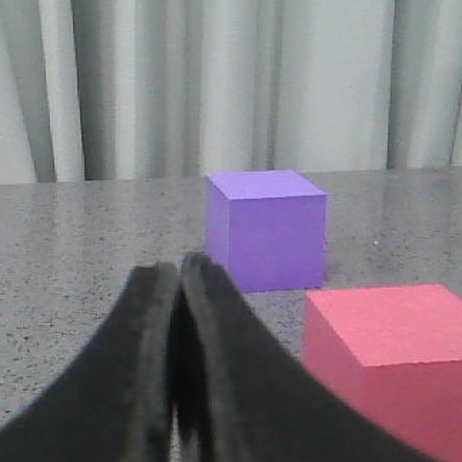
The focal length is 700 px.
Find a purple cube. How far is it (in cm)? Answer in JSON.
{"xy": [265, 215], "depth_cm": 41.5}
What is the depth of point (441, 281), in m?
0.44
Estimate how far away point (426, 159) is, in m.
0.73
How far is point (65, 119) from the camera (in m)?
0.66
